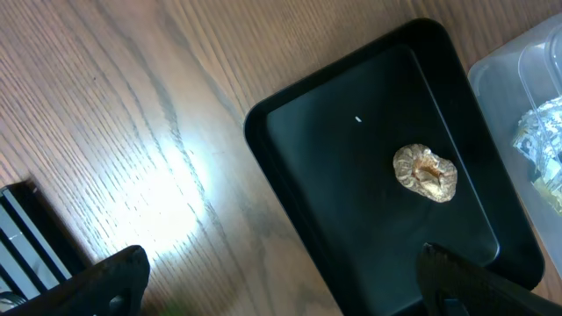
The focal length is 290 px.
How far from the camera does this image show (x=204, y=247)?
285 millimetres

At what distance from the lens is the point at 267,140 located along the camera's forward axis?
272 mm

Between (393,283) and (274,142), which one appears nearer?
(274,142)

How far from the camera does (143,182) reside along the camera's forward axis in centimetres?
27.4

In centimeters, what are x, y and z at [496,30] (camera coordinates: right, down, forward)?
(20.6, -12.4, 27.3)

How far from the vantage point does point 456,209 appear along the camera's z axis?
0.955 feet

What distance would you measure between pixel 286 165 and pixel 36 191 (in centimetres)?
24.1

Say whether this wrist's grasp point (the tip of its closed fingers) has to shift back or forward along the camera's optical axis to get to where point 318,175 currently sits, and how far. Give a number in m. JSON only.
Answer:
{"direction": "forward", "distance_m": 0.184}

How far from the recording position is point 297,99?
268 mm

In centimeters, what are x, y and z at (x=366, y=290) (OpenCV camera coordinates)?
(8.8, 13.9, 29.8)

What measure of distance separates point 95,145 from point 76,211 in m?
0.068

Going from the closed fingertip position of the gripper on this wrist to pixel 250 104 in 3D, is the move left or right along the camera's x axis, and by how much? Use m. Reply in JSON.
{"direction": "left", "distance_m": 0.030}

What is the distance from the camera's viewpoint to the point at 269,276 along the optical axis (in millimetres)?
293

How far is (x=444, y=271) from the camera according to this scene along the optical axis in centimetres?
8.0

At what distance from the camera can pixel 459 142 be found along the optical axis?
0.276m

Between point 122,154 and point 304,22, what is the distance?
0.691 feet

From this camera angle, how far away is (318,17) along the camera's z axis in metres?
0.263

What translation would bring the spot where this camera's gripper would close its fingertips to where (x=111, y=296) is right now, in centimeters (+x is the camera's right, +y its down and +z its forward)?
(-4.5, 0.3, -1.9)

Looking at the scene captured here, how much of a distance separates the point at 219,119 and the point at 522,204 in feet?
1.065

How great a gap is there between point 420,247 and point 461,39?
0.694 ft

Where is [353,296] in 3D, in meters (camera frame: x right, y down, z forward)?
(0.074, 0.145, 0.298)

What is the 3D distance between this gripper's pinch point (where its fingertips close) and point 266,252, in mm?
204

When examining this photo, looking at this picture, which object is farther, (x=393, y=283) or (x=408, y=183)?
(x=393, y=283)

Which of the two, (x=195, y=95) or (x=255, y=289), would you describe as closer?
(x=195, y=95)

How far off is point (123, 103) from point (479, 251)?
1.275ft
